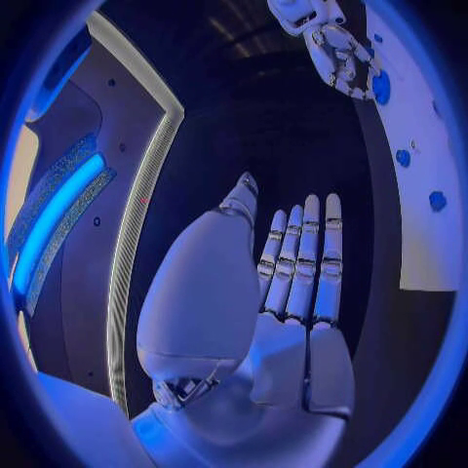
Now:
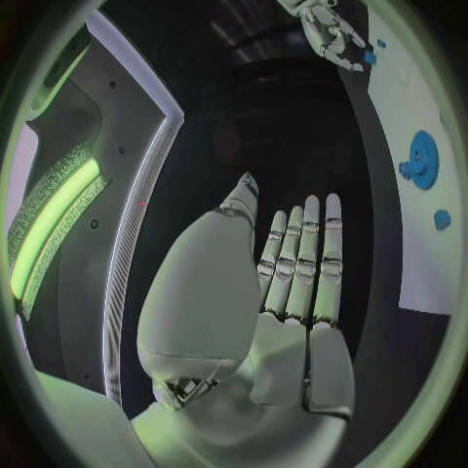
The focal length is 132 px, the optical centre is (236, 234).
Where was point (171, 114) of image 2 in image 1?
[171, 110]
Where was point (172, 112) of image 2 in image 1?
[172, 109]
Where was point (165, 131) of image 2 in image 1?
[165, 127]
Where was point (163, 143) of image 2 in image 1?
[163, 140]
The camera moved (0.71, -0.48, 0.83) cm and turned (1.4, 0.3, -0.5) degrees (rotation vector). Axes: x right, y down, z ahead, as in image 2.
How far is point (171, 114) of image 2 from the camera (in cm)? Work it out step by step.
In image 1: (171, 110)
Lens distortion: too large to triangulate
Depth ≈ 140.0 cm
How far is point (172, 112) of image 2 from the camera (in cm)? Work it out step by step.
In image 1: (172, 109)
Lens distortion: too large to triangulate
Depth ≈ 140.3 cm
